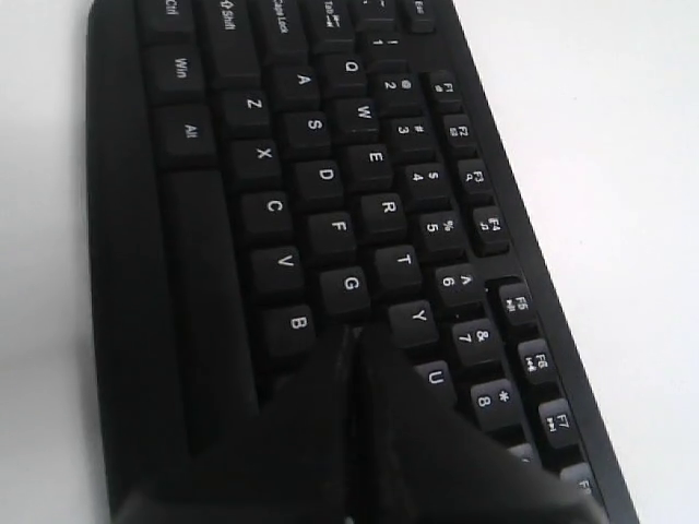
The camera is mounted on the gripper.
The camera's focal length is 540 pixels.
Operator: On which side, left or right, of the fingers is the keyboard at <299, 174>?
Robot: left
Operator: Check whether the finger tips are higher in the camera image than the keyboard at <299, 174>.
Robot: no
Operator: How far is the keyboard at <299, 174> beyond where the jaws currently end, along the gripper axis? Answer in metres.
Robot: about 0.07 metres
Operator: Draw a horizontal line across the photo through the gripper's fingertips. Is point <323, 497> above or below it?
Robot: below
